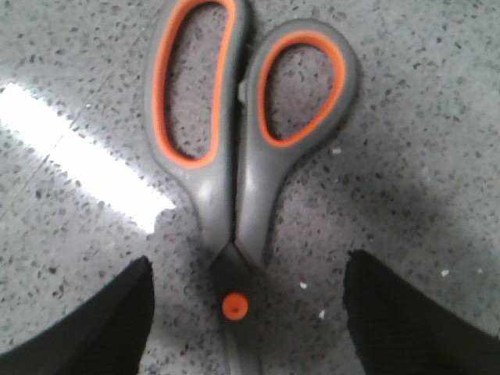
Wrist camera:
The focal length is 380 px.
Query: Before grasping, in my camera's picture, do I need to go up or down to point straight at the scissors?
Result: up
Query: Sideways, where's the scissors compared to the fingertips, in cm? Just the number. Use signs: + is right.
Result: -0.8
